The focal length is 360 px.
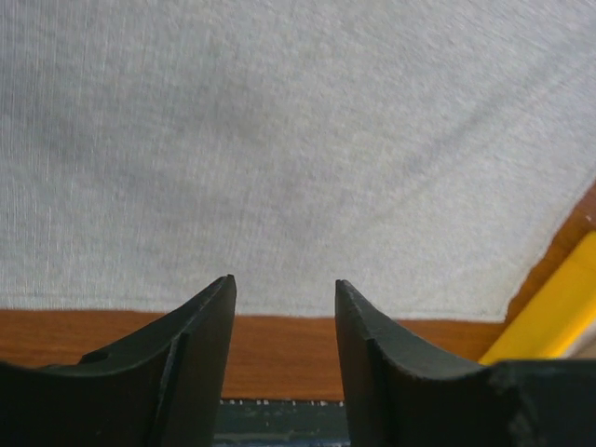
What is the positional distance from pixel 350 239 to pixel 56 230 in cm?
19.1

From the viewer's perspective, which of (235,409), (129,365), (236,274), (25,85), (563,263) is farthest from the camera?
(563,263)

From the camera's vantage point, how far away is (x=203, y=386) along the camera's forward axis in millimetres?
99

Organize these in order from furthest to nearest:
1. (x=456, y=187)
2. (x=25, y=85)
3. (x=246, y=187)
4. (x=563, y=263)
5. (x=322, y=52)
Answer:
(x=563, y=263)
(x=456, y=187)
(x=246, y=187)
(x=322, y=52)
(x=25, y=85)

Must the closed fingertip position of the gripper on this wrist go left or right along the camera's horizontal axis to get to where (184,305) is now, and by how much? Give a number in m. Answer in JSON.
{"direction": "left", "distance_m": 0.028}

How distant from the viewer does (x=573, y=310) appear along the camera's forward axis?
0.376m

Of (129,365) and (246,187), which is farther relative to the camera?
(246,187)

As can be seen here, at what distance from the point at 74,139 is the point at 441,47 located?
22.0 centimetres

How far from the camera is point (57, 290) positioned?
8.49 inches

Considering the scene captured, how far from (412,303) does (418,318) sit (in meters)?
0.029

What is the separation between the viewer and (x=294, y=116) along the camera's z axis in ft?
0.712

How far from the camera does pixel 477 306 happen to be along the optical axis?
0.388 m

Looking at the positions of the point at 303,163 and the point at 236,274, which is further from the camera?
the point at 236,274

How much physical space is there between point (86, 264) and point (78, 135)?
3.08 inches

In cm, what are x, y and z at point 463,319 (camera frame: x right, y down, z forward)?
(17.3, 10.1, 39.1)

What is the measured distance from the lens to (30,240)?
197 mm

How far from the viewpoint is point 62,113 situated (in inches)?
6.87

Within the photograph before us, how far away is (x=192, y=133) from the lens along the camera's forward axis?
20.1 centimetres

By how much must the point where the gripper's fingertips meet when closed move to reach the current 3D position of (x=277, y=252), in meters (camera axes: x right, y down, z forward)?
(-0.010, -0.006, 0.112)

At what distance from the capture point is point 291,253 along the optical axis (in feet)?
0.869

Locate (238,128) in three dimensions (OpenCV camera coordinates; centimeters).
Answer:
(-3.7, -5.7, 20.8)

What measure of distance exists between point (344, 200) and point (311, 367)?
0.558ft

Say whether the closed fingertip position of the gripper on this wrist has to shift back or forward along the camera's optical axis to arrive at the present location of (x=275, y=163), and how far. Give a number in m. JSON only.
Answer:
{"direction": "forward", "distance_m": 0.079}

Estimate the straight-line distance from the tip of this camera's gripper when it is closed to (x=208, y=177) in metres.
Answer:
0.099

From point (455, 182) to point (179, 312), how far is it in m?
0.251

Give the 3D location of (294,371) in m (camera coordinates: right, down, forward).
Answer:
(-0.009, 0.132, 0.331)
